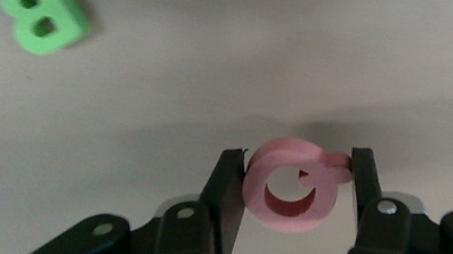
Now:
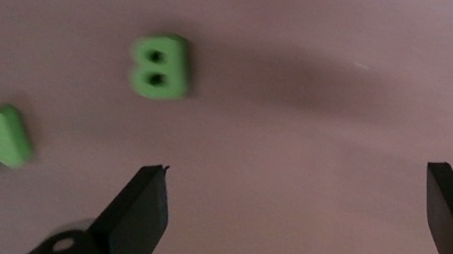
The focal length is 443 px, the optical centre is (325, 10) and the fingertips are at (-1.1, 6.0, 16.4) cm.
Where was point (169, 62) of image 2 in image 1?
out of view
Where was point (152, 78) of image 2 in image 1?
[37, 27]
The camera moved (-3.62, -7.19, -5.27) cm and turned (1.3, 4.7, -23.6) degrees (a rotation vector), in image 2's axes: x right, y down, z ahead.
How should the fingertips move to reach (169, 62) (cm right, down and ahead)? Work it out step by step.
Match in image 1: out of view, so can't triangulate
Estimated depth ≈ 21.5 cm
Right of the camera = (x − centre x) × depth / focal length = (169 − 325) × 21.5 / 443 = -7.6 cm
Down from the camera = (y − centre y) × depth / focal length = (62 − 10) × 21.5 / 443 = 2.5 cm
From the fingertips = (right, down, depth) − fingertips = (-7.6, 2.5, 21.5) − (-1.1, 6.0, 16.4) = (-6.5, -3.5, 5.1) cm
Would the fingertips close on that exact spot? no
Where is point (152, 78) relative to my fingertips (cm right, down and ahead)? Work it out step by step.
Match in image 1: (37, 27)
Lens distortion: small
Corrected for the turn = (37, 27) rotated by (-1.3, -4.7, 23.6) degrees = (0, -93)
Parallax in y = -93 − 78 = -171 px
Pixels from centre = -93 − 10 = -103 px
Depth = (focal length × move down − pixels from centre × move ahead) / parallax = (443 × (-7.19) − (-103) × (-5.27)) / (-171) = (-3185.17 − 542.81) / (-171) = -3727.98 / (-171) = 21.8 cm
Right of the camera = (x − centre x) × depth / focal length = (152 − 325) × 21.8 / 443 = -8.5 cm
Down from the camera = (y − centre y) × depth / focal length = (78 − 10) × 21.8 / 443 = 3.3 cm
From the fingertips = (right, down, depth) − fingertips = (-8.5, 3.3, 21.8) − (-1.1, 6.0, 16.4) = (-7.4, -2.7, 5.4) cm
Would the fingertips close on that exact spot? no
